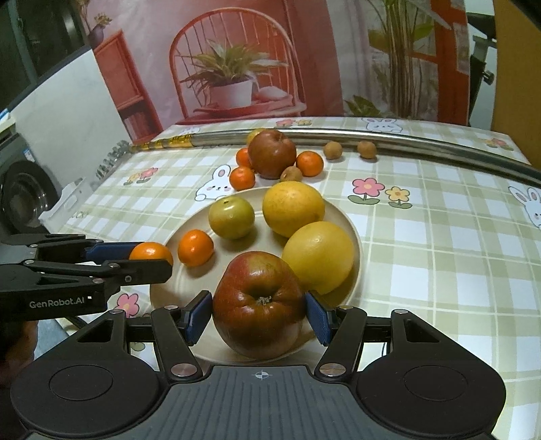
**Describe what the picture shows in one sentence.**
Black gripper jaws with blue tips are holding a reddish-brown fruit over a plate of assorted fruit on a checkered tablecloth with flowers and rabbits.

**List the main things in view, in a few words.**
Fruit, plate, black grippers, checkered tablecloth, metal rail, red chair, potted plant

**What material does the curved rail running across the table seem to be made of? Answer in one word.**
Metal

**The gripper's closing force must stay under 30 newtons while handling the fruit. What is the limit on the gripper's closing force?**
30 newtons

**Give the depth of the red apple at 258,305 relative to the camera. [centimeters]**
12.4

